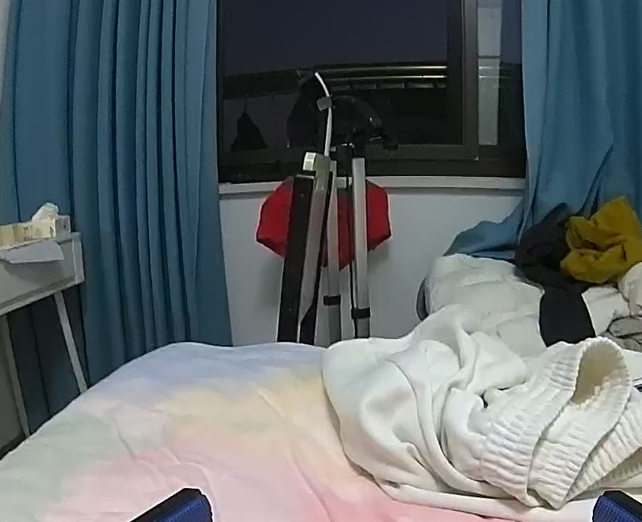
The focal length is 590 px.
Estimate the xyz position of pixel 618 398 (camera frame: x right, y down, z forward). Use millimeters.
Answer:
(261, 117, 466)

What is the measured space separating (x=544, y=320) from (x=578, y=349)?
829 millimetres

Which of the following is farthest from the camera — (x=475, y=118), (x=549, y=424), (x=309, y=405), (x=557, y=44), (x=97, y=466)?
(x=475, y=118)

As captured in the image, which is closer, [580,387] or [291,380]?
[580,387]

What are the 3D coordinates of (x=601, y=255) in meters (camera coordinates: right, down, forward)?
(0.672, -0.027, 1.330)

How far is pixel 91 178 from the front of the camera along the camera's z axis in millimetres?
1975

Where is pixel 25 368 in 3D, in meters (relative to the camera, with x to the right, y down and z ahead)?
(-1.132, 0.362, 2.037)

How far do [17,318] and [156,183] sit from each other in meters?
0.739

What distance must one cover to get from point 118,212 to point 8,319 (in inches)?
23.06

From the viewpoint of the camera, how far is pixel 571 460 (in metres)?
0.420

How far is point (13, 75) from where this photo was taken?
78.20 inches

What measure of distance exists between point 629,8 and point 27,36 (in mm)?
2099

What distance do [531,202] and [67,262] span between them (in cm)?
143.8

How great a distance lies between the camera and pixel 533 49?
1572 mm

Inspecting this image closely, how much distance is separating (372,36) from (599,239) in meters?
1.070

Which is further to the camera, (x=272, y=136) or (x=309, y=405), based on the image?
(x=272, y=136)

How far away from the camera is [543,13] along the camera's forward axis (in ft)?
5.084

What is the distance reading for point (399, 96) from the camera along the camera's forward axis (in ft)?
6.500

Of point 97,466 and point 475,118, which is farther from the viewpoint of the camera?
point 475,118

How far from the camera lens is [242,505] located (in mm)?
473

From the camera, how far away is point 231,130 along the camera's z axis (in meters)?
2.050

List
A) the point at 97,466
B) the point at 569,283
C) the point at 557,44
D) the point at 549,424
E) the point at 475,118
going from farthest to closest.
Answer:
the point at 475,118
the point at 557,44
the point at 569,283
the point at 97,466
the point at 549,424

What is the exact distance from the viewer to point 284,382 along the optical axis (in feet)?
2.281
